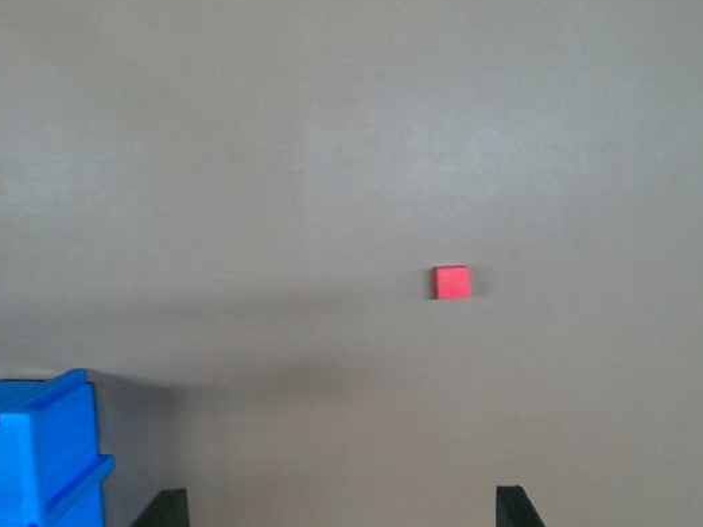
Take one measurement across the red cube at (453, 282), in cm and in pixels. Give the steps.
Real span: about 4.1 cm
Endpoints: (434, 282), (470, 282)
Span in the image = 470 - 434 = 36 px
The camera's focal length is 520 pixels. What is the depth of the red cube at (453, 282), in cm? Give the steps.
Depth = focal length * real span / span in the image = 520 * 4.1 / 36 = 59.2 cm
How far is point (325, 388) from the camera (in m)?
0.655
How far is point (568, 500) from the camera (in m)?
0.673
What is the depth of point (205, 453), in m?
0.673
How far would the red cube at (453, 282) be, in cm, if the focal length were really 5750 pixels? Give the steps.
Depth = focal length * real span / span in the image = 5750 * 4.1 / 36 = 654.9 cm
